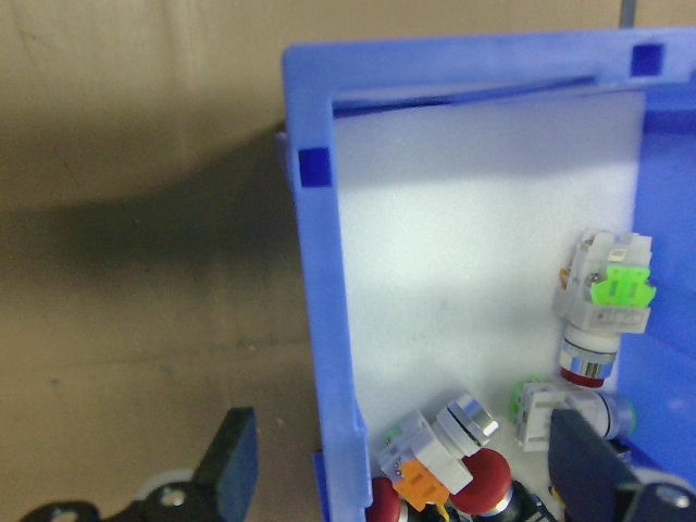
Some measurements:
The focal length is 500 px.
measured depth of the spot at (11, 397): 10 inches
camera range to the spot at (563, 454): 5 inches
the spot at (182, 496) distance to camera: 4 inches
